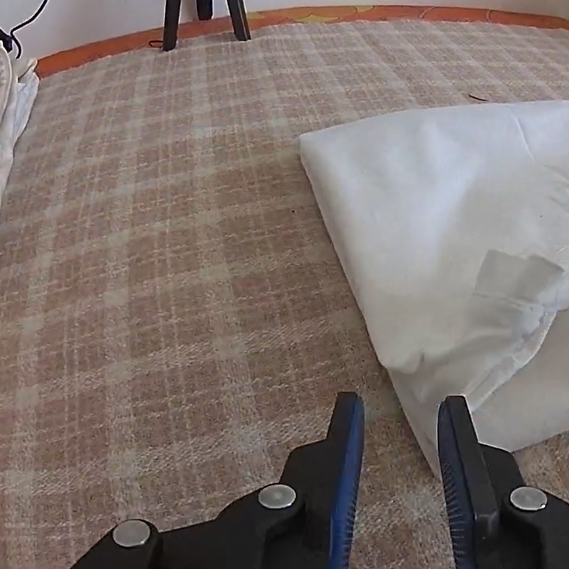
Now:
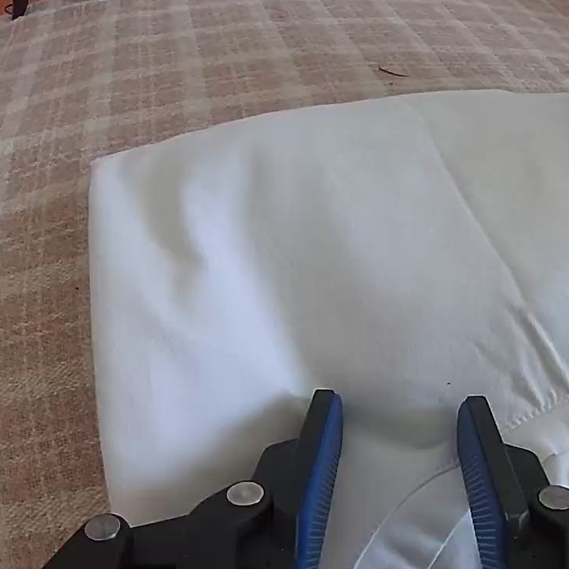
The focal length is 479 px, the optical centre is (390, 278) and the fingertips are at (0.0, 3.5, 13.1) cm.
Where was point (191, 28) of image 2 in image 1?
[325, 65]
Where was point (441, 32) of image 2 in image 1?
[507, 71]
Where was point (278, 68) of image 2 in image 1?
[399, 94]
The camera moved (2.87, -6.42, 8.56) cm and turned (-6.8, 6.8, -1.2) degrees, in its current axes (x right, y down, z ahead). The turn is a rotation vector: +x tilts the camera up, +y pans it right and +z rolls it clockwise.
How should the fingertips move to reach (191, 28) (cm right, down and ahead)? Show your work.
Match in image 1: (325, 65)
Lens distortion: too large to triangulate
Depth by eye ≈ 23.3 cm
Right of the camera ≈ -11.6 cm
Down from the camera ≈ -14.5 cm
Offset = (right, down, depth) - fingertips = (-11.6, -14.5, 23.3) - (0.0, 3.5, 13.1) = (-11.6, -18.0, 10.2) cm
Would closing now pinch that exact spot? no
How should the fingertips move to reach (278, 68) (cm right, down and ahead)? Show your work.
Match in image 1: (399, 94)
Lens distortion: too large to triangulate
Depth by eye ≈ 22.3 cm
Right of the camera ≈ -5.7 cm
Down from the camera ≈ -10.7 cm
Offset = (right, down, depth) - fingertips = (-5.7, -10.7, 22.3) - (0.0, 3.5, 13.1) = (-5.7, -14.2, 9.2) cm
Would closing now pinch that exact spot? no
